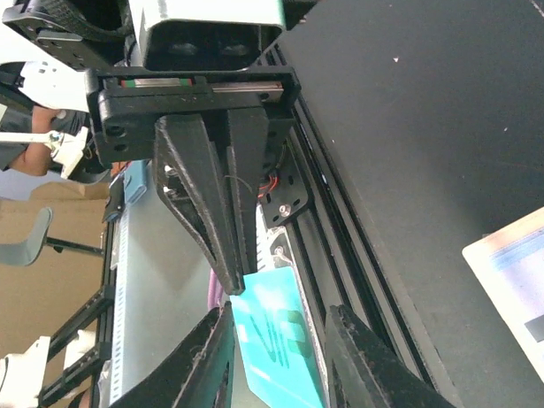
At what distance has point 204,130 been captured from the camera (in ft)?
0.49

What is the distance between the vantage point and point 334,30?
48.8cm

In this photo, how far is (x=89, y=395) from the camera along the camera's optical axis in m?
0.66

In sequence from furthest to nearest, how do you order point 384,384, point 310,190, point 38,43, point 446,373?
point 310,190
point 446,373
point 38,43
point 384,384

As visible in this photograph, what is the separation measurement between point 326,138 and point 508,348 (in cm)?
28.0

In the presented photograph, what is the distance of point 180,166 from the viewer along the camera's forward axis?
14.4 centimetres

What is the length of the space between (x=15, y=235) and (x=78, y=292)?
2.095ft

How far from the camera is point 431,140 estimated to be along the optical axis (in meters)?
0.33

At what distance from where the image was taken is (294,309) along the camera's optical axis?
0.347 ft

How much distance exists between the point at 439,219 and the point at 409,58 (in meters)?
0.19

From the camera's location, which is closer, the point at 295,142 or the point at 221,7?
the point at 221,7

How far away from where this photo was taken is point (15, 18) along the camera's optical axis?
219 millimetres

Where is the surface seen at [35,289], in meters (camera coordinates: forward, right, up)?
(2.029, -1.403, -0.510)

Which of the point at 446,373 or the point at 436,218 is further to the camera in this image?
the point at 436,218

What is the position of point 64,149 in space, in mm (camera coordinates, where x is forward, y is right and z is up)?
(1219, -741, 196)

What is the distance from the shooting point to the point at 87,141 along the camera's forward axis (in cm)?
124.2

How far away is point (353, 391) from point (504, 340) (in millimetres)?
235

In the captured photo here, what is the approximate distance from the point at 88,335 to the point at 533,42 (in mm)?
845

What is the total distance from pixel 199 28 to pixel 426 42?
1.154ft

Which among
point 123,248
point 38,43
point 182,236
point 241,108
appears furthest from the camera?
point 123,248

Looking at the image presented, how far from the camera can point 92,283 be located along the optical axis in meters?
2.24

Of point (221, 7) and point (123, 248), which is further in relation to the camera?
point (123, 248)

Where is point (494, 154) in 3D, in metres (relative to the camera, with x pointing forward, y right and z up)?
(0.284, 0.184, 0.041)
